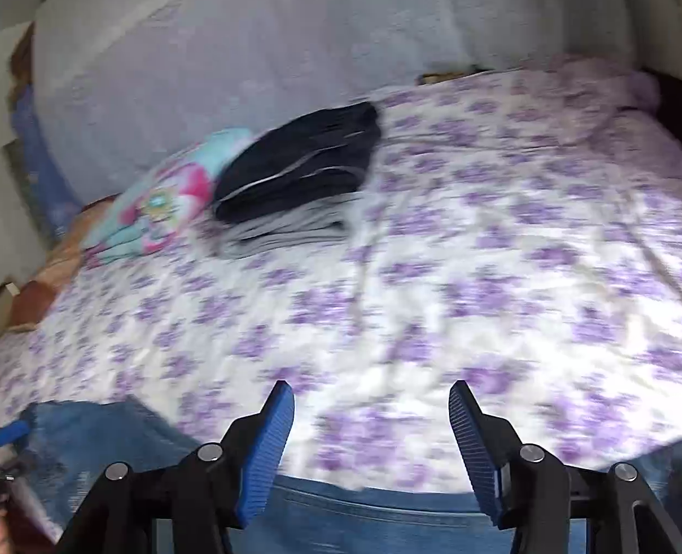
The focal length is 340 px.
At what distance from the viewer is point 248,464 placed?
71mm

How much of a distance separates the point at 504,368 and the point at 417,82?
2.197ft

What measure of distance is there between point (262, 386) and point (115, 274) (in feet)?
1.870

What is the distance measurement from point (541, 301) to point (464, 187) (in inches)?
9.49

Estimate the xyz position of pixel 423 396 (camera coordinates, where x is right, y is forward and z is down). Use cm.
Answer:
(6.0, 23.0, 8.7)

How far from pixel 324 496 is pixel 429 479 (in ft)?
0.217

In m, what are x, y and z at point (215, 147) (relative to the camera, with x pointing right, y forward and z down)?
(-0.323, 0.775, -0.331)

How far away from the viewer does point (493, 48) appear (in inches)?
21.77

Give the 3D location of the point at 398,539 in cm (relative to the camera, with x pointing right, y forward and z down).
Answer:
(2.7, 13.7, 13.8)

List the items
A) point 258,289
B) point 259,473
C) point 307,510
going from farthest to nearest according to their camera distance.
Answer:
point 258,289 → point 307,510 → point 259,473

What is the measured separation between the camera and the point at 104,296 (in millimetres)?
570

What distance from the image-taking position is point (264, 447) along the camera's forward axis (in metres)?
0.082

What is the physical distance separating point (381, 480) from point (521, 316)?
17.5 centimetres

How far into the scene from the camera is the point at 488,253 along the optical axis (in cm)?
33.3

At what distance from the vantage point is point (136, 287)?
0.522 m

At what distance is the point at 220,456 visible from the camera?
71 millimetres

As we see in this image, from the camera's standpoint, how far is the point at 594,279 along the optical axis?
0.253m

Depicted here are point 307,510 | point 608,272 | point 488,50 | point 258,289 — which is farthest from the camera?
point 488,50

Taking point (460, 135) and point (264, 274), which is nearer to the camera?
point (264, 274)

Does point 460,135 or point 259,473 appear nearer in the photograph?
point 259,473

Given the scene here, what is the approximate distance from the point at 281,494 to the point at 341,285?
23.0 centimetres

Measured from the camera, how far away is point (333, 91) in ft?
2.434

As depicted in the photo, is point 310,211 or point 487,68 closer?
point 310,211
